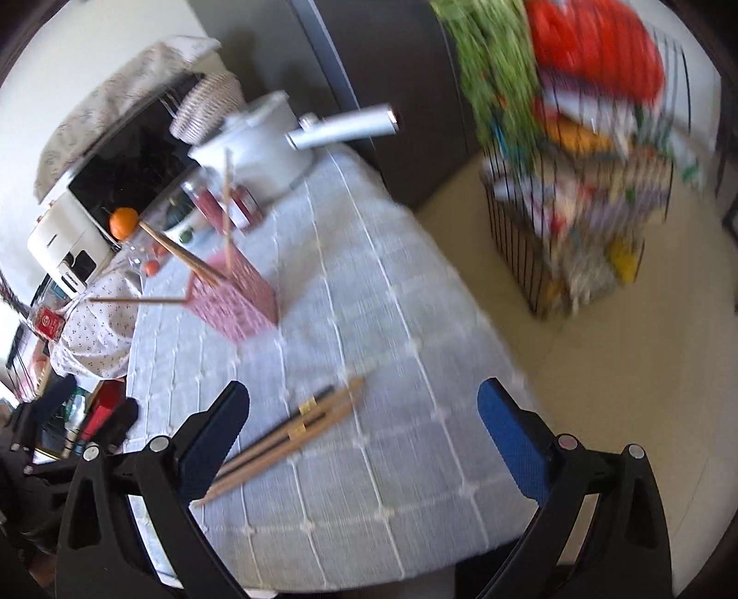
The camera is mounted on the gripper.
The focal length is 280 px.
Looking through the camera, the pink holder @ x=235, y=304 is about 30.1 cm away.
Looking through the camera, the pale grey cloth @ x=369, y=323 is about 30.6 cm away.
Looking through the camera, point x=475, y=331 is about 25.8 cm away.
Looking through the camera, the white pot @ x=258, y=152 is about 44.6 cm away.
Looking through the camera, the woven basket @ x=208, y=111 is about 38.8 cm away.
